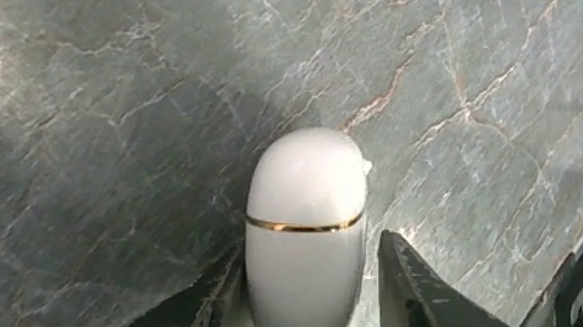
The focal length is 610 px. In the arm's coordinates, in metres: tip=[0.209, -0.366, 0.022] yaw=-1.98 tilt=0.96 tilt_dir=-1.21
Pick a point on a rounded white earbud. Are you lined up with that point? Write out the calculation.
Rounded white earbud: at (306, 225)
Where the gripper would land, going straight down: (316, 249)
Error right in the picture ≈ -0.016 m
Error up in the picture ≈ 0.015 m
Picture right, in the arm's axes = (cos(yaw), sin(yaw)) = (cos(-1.98), sin(-1.98)) = (-0.398, -0.917)
Picture up, in the arm's axes = (-sin(yaw), cos(yaw)) = (0.917, -0.398)
Move = error right × picture right + error up × picture up = -0.016 × (-0.398, -0.917) + 0.015 × (0.917, -0.398) = (0.020, 0.009) m
Target = tip + move = (0.209, -0.366) + (0.020, 0.009) = (0.229, -0.357) m
Length of the move = √(0.020² + 0.009²) = 0.022 m
Lined up (within 0.02 m)? 0.022 ≥ 0.02, so no
